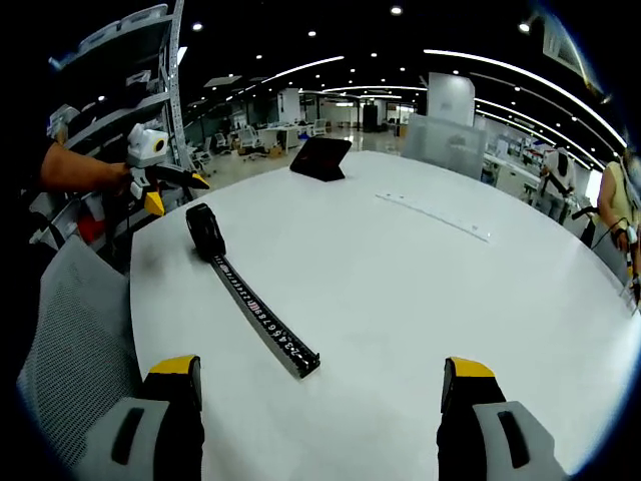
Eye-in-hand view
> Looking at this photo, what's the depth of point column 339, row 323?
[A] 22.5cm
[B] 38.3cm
A
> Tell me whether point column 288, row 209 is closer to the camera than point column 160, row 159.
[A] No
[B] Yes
A
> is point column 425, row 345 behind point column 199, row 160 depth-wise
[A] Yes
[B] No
B
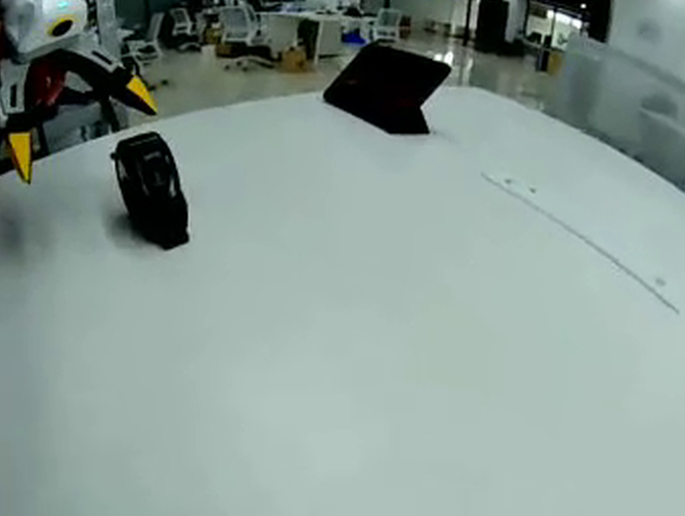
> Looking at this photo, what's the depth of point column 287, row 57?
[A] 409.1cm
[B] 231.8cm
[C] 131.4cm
A
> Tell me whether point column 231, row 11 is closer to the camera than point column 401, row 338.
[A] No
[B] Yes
A
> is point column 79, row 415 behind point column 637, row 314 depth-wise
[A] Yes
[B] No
B
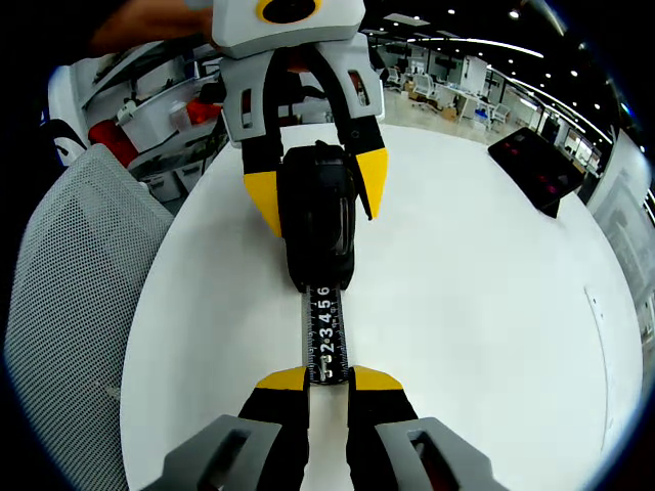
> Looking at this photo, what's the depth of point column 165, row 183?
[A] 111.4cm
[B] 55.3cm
A
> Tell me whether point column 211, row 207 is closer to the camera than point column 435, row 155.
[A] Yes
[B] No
A
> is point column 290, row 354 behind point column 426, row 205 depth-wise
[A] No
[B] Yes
A
